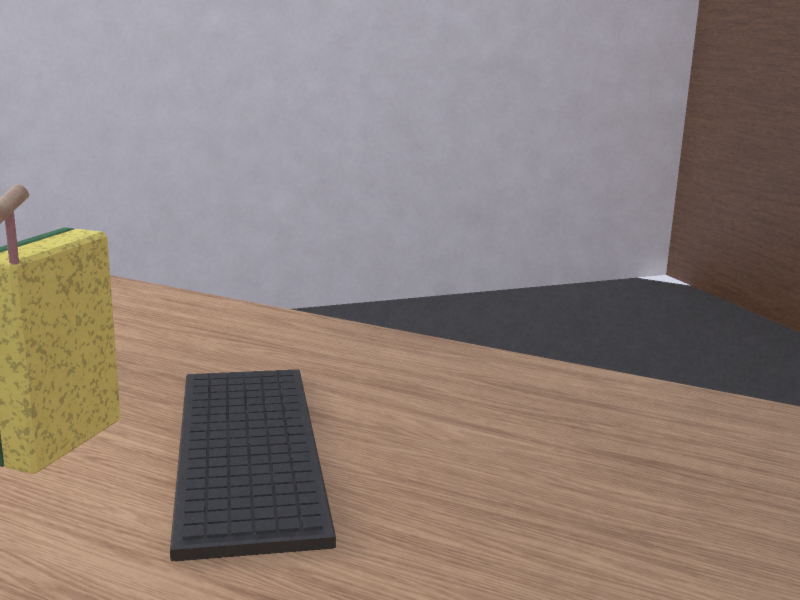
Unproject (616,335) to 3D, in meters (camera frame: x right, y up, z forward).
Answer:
(0.931, -0.153, 3.897)

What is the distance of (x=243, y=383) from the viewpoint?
1016 mm

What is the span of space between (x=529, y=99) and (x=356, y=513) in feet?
12.125

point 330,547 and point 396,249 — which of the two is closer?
point 330,547

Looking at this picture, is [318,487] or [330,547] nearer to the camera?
[330,547]

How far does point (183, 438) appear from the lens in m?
0.883

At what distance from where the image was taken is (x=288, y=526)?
0.732m

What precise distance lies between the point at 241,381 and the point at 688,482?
19.04 inches

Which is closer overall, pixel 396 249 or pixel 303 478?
pixel 303 478

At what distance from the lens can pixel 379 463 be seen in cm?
87.5

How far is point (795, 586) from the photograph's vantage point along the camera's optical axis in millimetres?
702

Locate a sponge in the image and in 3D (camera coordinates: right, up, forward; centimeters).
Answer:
(55, 347), at (-15.2, -2.1, 39.9)

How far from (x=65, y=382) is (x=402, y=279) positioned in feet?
12.725

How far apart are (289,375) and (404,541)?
0.336m

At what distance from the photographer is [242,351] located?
3.771 feet

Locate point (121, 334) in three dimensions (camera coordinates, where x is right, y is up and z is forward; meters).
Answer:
(-0.368, -0.046, 1.196)

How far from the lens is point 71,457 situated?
86.9cm

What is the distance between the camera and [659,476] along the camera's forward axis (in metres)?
0.866
